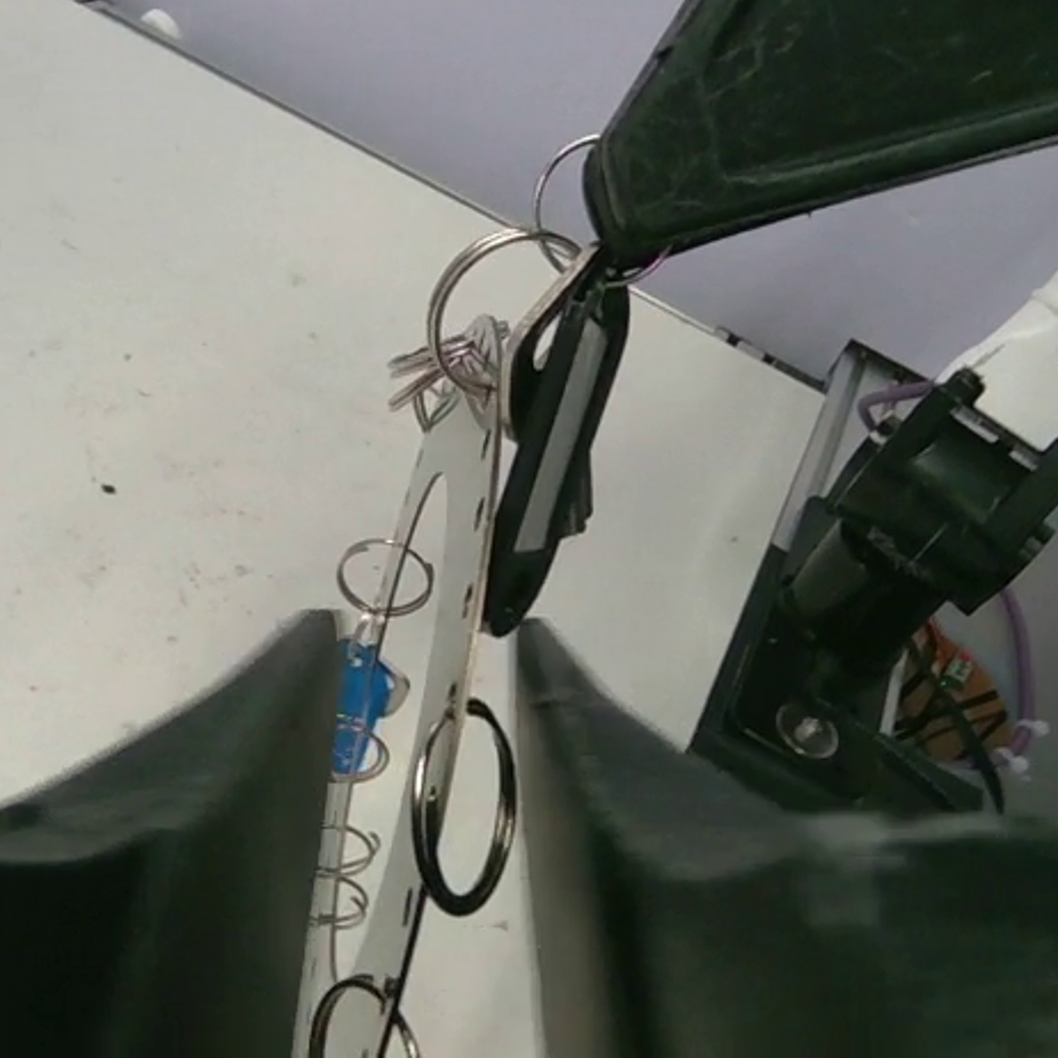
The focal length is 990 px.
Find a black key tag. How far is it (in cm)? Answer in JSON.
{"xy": [562, 392], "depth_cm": 11.8}
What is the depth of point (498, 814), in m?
0.364
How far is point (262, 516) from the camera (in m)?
0.464
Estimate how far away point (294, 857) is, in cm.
9.8
